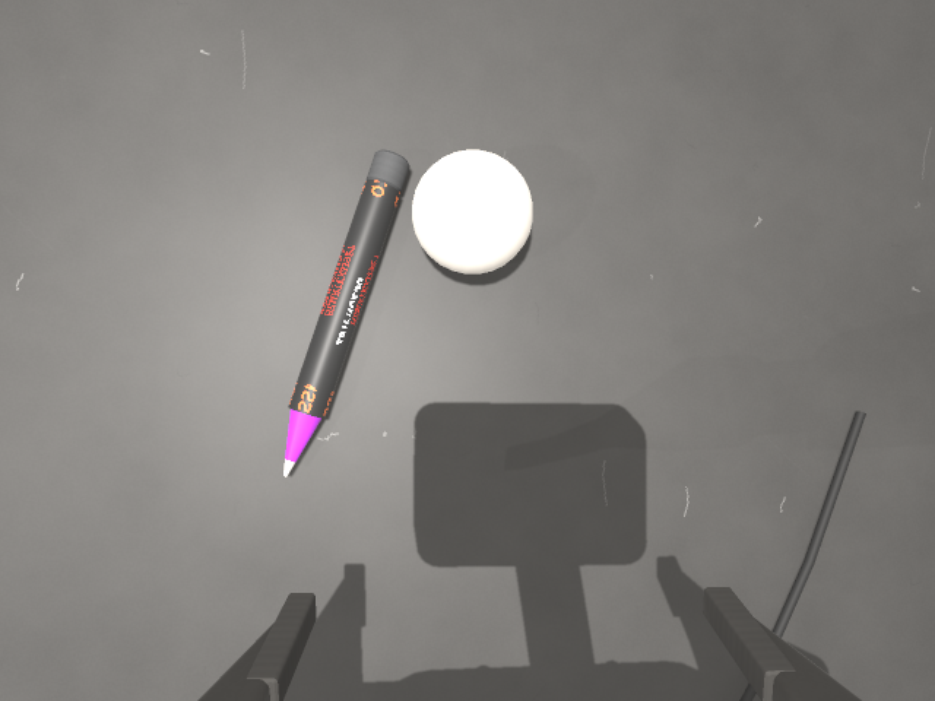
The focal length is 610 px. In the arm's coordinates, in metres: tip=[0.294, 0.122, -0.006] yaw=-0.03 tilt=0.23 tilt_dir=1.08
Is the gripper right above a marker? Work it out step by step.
Marker: at (344, 300)
Spot straight below the gripper: (475, 530)
Error right in the image ≈ -0.044 m
Error up in the image ≈ 0.081 m
Image right, in the arm's axes = (cos(yaw), sin(yaw)) = (cos(-0.03), sin(-0.03)) = (1.000, -0.030)
Image up, in the arm's axes = (-sin(yaw), cos(yaw)) = (0.030, 1.000)
Move = error right × image right + error up × image up = -0.044 × (1.000, -0.030) + 0.081 × (0.030, 1.000) = (-0.042, 0.082) m
Goal = tip + move = (0.294, 0.122) + (-0.042, 0.082) = (0.252, 0.204) m
Length of the move = √((-0.042)² + 0.082²) = 0.092 m
Lined up (within 0.02 m)? 0.092 ≥ 0.02, so no
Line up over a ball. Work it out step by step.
Ball: at (472, 212)
Spot straight below the gripper: (475, 530)
Error right in the image ≈ -0.004 m
Error up in the image ≈ 0.104 m
Image right, in the arm's axes = (cos(yaw), sin(yaw)) = (cos(-0.03), sin(-0.03)) = (1.000, -0.030)
Image up, in the arm's axes = (-sin(yaw), cos(yaw)) = (0.030, 1.000)
Move = error right × image right + error up × image up = -0.004 × (1.000, -0.030) + 0.104 × (0.030, 1.000) = (-0.001, 0.104) m
Goal = tip + move = (0.294, 0.122) + (-0.001, 0.104) = (0.293, 0.226) m
Length of the move = √((-0.001)² + 0.104²) = 0.104 m
Lined up before the move (within 0.02 m)? 0.104 ≥ 0.02, so no
